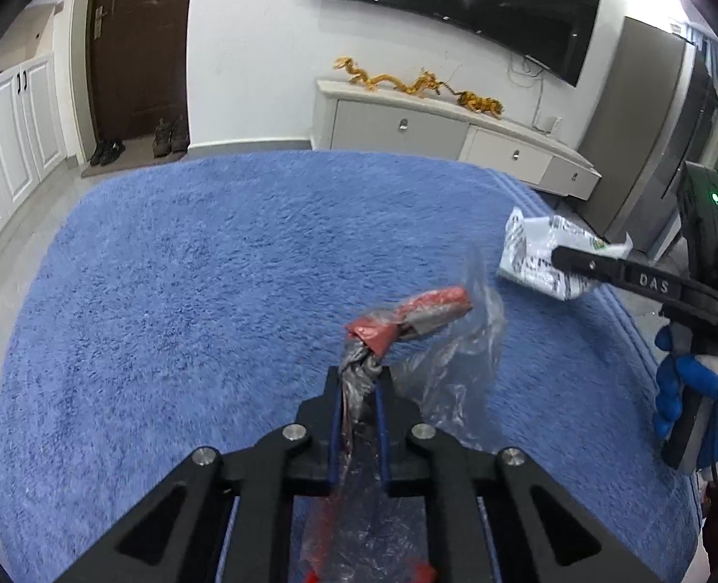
How far is the spot at pixel (175, 124) located from the spot at pixel (487, 476)? (Unit: mm) Number only.
Answer:
1887
How far is the spot at pixel (130, 385) located from the spot at pixel (500, 441)? (Unit: mm) Number only.
Answer:
202
How far is the spot at pixel (579, 478) located from the spot at pixel (206, 213)? (Unit: mm) Number only.
Answer:
332
Which one is more distant from the lens: the spot at pixel (500, 441) or the spot at pixel (206, 213)?
Answer:
spot at pixel (206, 213)
What's the camera depth reading for the spot at pixel (130, 385)? (Unit: mm) Number only.
Answer:
117
